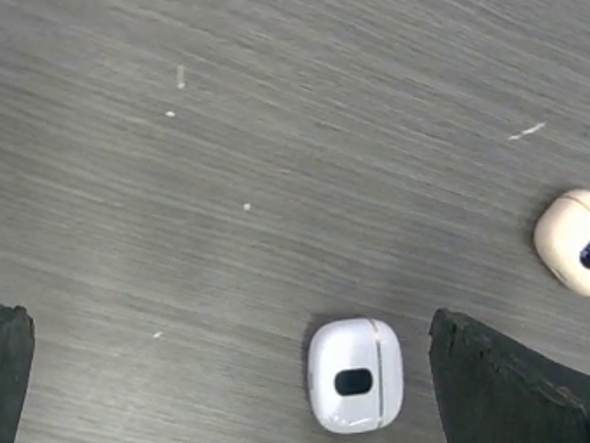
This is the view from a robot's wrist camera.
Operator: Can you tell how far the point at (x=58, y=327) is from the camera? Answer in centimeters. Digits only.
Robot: 29.6
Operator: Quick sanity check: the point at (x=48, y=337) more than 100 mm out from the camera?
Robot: yes
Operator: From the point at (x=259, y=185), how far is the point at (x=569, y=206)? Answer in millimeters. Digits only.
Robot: 161
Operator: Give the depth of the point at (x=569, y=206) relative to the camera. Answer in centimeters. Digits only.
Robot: 35.9
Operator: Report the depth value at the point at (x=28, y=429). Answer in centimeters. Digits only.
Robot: 29.1
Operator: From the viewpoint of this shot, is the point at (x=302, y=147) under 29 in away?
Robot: yes
